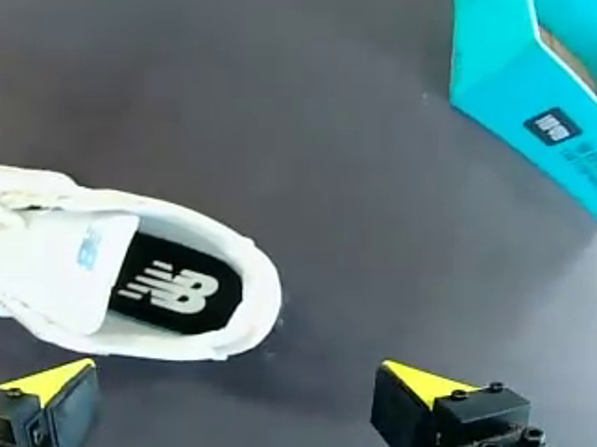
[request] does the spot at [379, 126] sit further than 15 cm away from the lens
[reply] Yep
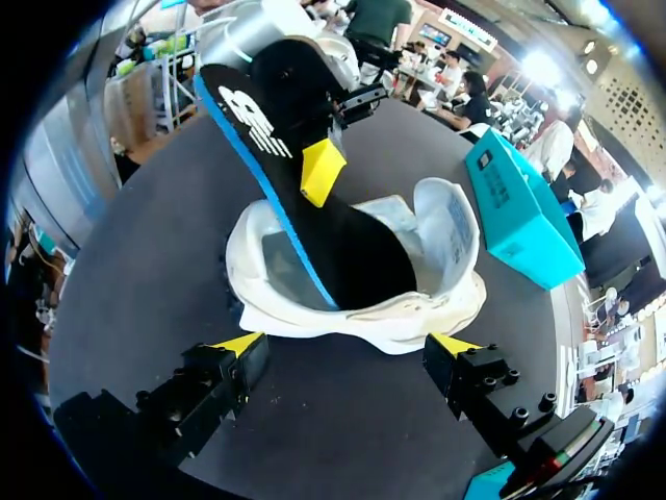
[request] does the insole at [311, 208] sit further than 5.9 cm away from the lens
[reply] Yep
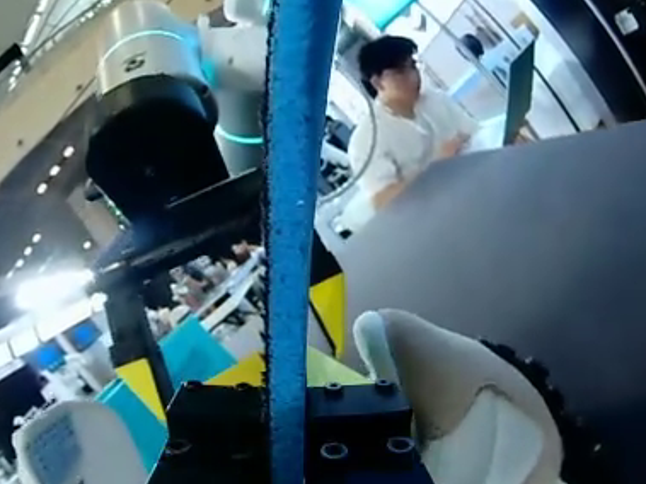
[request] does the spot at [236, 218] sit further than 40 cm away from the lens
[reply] Nope
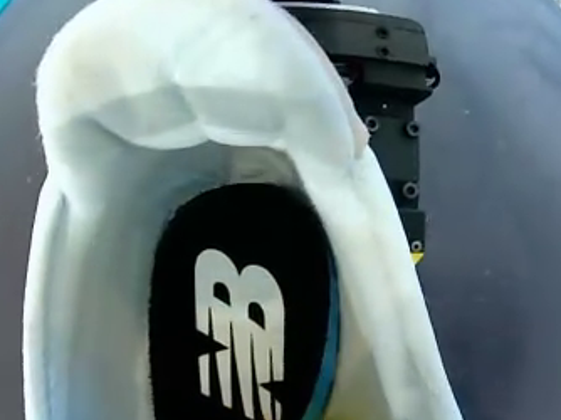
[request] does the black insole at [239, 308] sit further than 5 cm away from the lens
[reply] Yep
